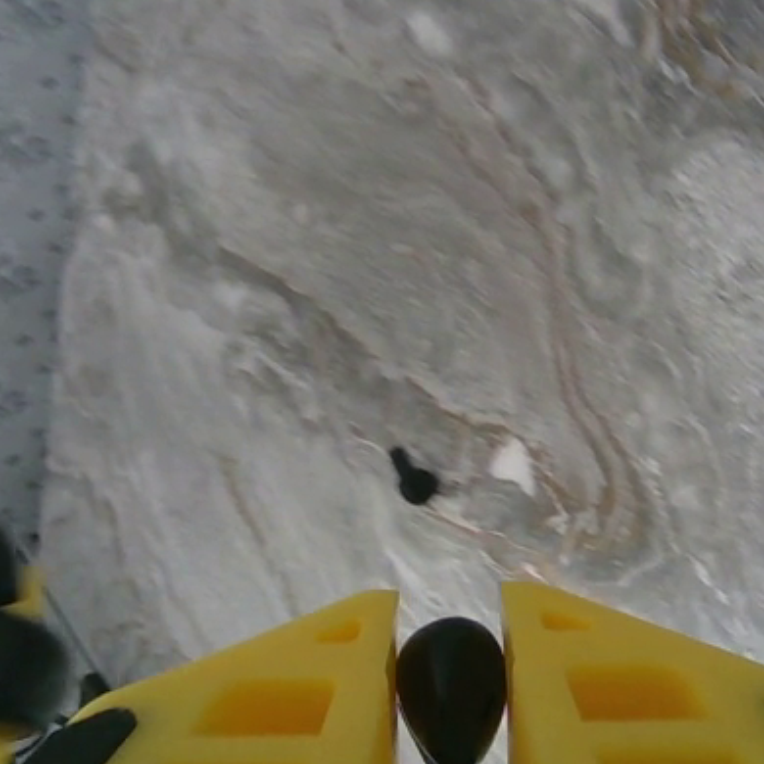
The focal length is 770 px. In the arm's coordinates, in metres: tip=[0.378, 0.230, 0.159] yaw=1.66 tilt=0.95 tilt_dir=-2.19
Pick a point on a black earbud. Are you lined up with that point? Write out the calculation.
Black earbud: at (449, 692)
Going straight down, the gripper lands at: (450, 621)
Offset right in the image ≈ 0.002 m
Offset up in the image ≈ -0.007 m
Image right, in the arm's axes = (cos(yaw), sin(yaw)) = (cos(1.66), sin(1.66)) = (-0.089, 0.996)
Image up, in the arm's axes = (-sin(yaw), cos(yaw)) = (-0.996, -0.089)
Move = offset right × image right + offset up × image up = 0.002 × (-0.089, 0.996) + (-0.007) × (-0.996, -0.089) = (0.007, 0.003) m
Goal = tip + move = (0.378, 0.230) + (0.007, 0.003) = (0.385, 0.233) m
Distance to move = √(0.007² + 0.003²) = 0.008 m
Lined up (within 0.02 m)? 0.008 < 0.02, so yes
